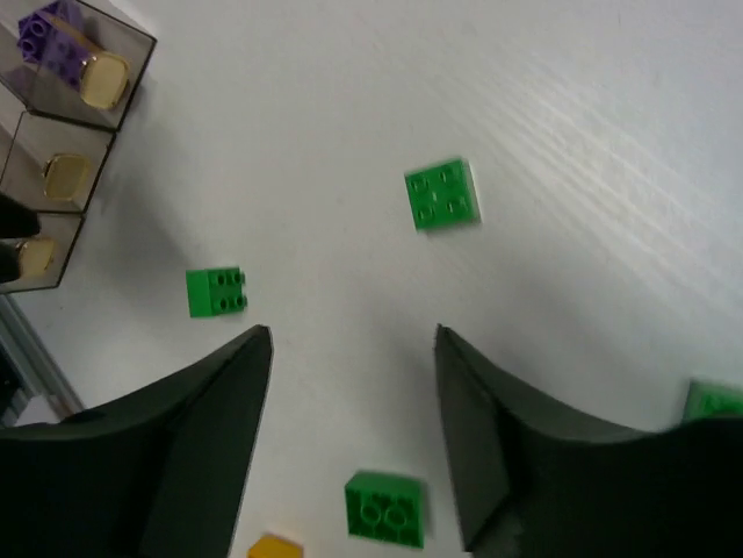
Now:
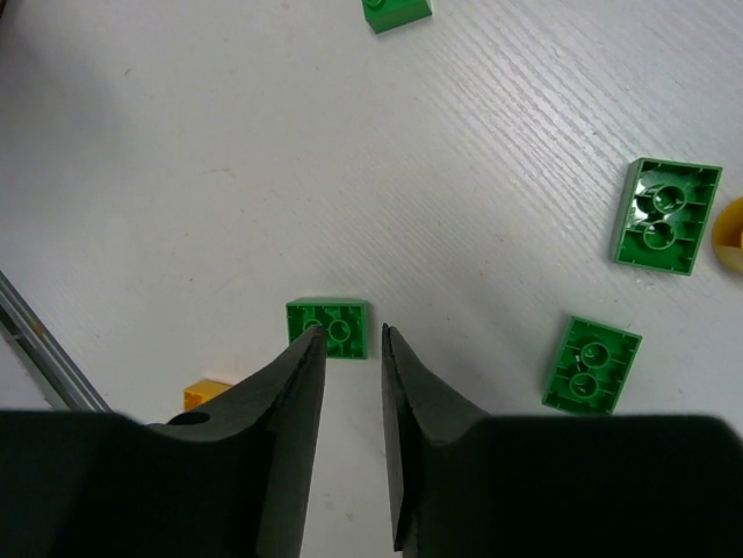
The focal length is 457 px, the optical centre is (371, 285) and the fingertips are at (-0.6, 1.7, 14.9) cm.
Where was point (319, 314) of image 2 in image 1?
[376, 498]
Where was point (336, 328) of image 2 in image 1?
[393, 515]
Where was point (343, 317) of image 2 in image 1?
[399, 503]
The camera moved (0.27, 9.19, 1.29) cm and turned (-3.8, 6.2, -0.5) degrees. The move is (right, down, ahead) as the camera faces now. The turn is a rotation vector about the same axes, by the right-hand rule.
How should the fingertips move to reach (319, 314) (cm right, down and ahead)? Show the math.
In image 1: (376, 498)
Lens distortion: small
Without the rotation = (376, 498) rotated by (3.8, -6.2, 0.5) degrees = (325, 463)
Disparity in y = 463 - 314 = 149 px
Pixels from centre = 463 - 285 = 178 px
Depth = (focal length * move down - pixels from centre * move ahead) / disparity = (457 * 9.19 - 178 * 1.29) / 149 = (4199.83 - 229.62) / 149 = 3970.21 / 149 = 26.6 cm
Right of the camera = (x - centre x) * depth / focal length = (319 - 371) * 26.6 / 457 = -3.0 cm
Down from the camera = (y - centre y) * depth / focal length = (314 - 285) * 26.6 / 457 = 1.7 cm
From the fingertips = (right, down, depth) - fingertips = (-3.0, 1.7, 26.6) - (-0.6, 1.7, 14.9) = (-2.4, 0.0, 11.7) cm
Between the fingers? no
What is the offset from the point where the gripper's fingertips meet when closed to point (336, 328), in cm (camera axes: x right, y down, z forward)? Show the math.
In image 1: (393, 515)
Lens distortion: small
Without the rotation = (393, 515) rotated by (3.8, -6.2, 0.5) degrees = (342, 478)
Disparity in y = 478 - 328 = 150 px
Pixels from centre = 478 - 285 = 193 px
Depth = (focal length * move down - pixels from centre * move ahead) / disparity = (457 * 9.19 - 193 * 1.29) / 150 = (4199.83 - 248.97) / 150 = 3950.86 / 150 = 26.3 cm
Right of the camera = (x - centre x) * depth / focal length = (336 - 371) * 26.3 / 457 = -2.0 cm
Down from the camera = (y - centre y) * depth / focal length = (328 - 285) * 26.3 / 457 = 2.5 cm
From the fingertips = (right, down, depth) - fingertips = (-2.0, 2.5, 26.3) - (-0.6, 1.7, 14.9) = (-1.4, 0.8, 11.4) cm
Between the fingers? no
